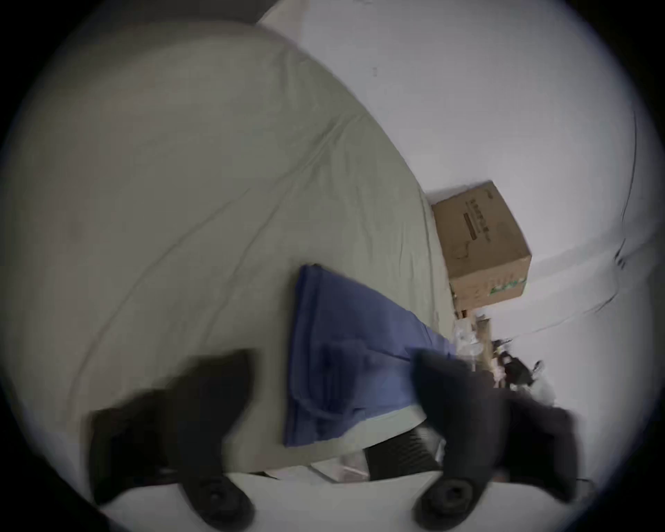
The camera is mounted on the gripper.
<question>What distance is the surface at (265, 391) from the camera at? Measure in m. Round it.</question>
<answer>0.12m</answer>
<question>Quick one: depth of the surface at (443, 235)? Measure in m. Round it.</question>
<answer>1.08m</answer>
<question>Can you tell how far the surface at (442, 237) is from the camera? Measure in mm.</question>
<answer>1075mm</answer>
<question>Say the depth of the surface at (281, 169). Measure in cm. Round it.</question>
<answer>20cm</answer>
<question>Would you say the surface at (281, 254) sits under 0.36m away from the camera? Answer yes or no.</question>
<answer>Yes</answer>
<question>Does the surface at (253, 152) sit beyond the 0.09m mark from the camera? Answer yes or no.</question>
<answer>Yes</answer>
